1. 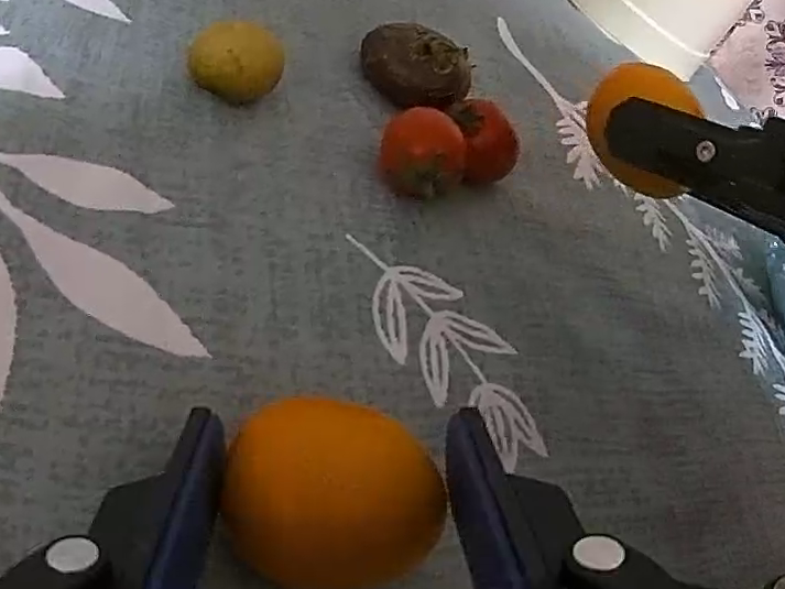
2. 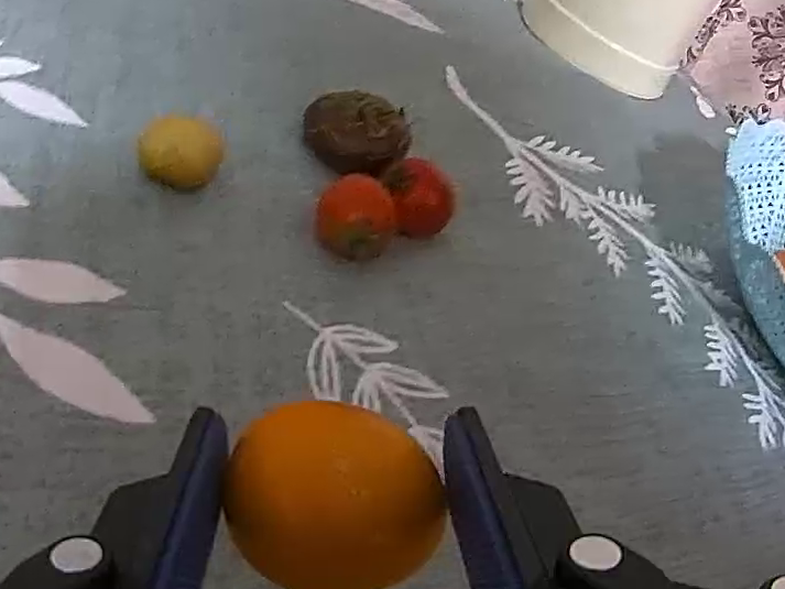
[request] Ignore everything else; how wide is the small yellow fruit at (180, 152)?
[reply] 0.029 m
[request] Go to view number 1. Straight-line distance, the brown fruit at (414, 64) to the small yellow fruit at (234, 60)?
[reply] 0.072 m
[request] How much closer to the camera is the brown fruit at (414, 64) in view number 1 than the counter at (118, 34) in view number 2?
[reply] 0.049 m
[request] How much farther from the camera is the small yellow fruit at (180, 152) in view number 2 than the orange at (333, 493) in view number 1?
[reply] 0.116 m
